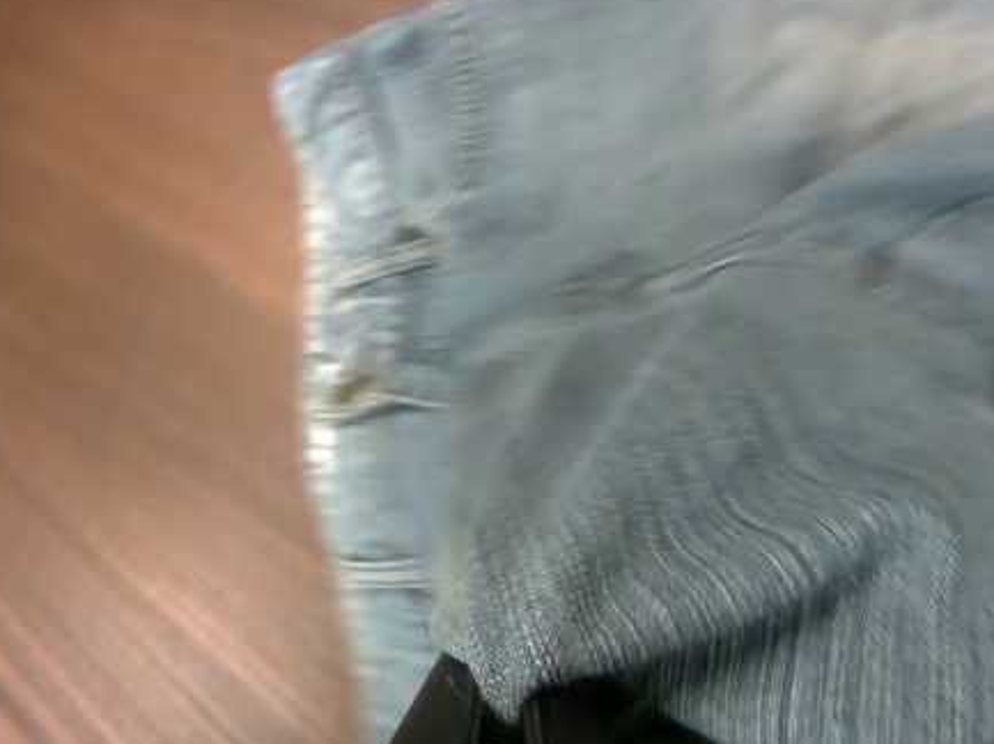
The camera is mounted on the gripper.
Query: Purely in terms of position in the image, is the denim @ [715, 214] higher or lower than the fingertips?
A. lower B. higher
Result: B.
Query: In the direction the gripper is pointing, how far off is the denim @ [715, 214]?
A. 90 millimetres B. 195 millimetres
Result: B.
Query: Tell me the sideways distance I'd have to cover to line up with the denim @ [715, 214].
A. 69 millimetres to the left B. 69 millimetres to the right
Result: B.
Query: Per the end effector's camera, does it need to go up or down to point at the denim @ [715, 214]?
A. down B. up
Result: B.
